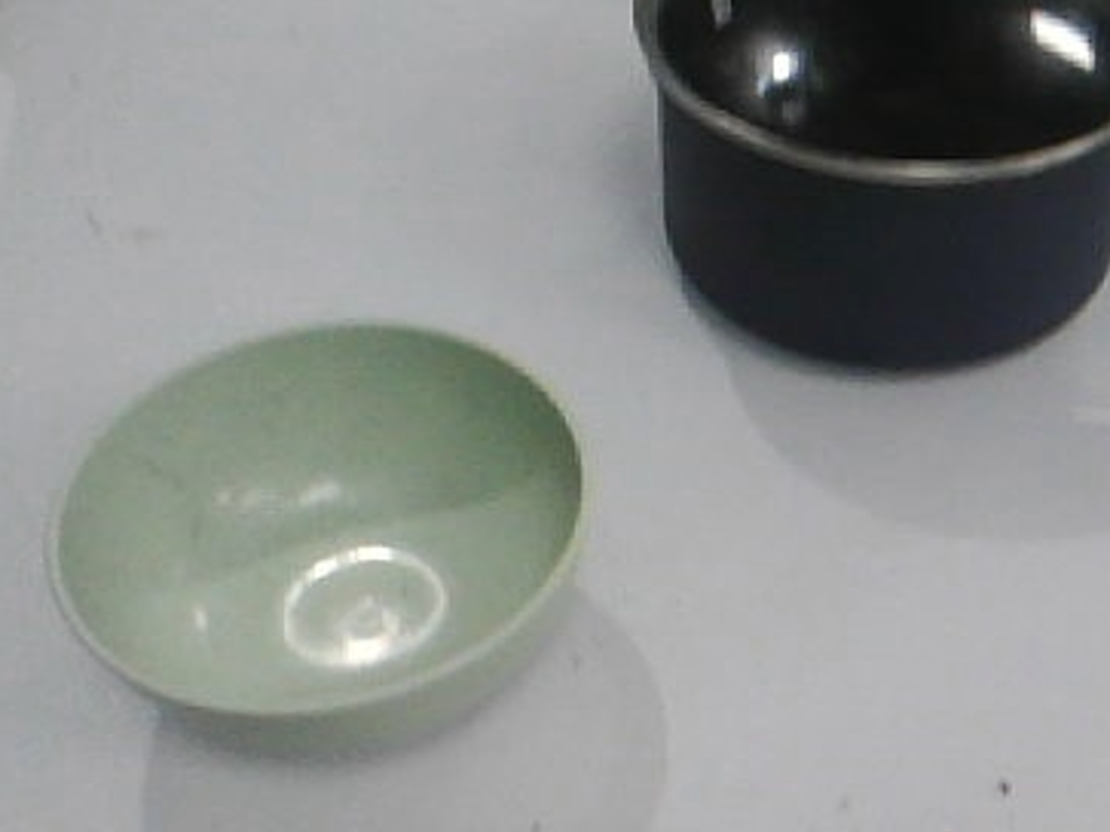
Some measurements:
1. Check whether the green bowl at 316,539 measures more than 100 mm from side to side.
yes
